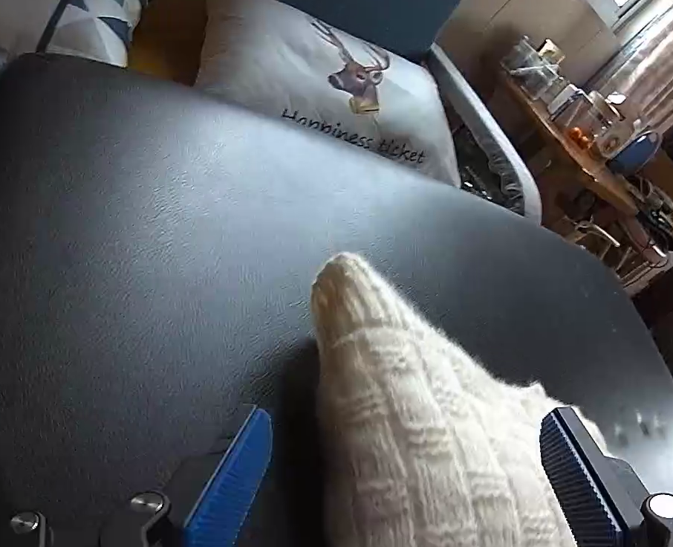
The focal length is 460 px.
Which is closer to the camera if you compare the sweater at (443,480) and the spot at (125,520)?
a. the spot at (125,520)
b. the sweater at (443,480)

a

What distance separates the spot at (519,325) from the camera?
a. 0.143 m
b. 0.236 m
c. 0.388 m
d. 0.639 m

c

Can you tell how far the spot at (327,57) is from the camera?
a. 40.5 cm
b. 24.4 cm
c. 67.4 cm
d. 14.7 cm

c

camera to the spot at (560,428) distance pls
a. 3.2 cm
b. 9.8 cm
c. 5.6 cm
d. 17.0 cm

b

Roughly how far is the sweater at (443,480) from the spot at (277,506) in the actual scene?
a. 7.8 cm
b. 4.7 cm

a

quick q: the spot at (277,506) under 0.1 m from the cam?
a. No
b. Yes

a

